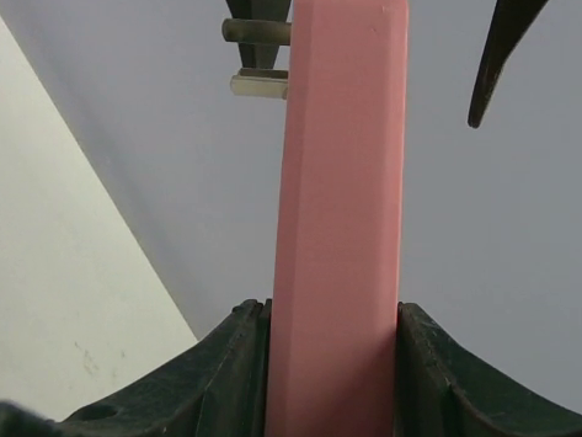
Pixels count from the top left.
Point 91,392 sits 47.9 cm from the camera.
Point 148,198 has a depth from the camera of 70.8 cm.
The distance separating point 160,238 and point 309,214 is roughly 62.3 cm.
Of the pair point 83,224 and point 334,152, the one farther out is point 83,224.
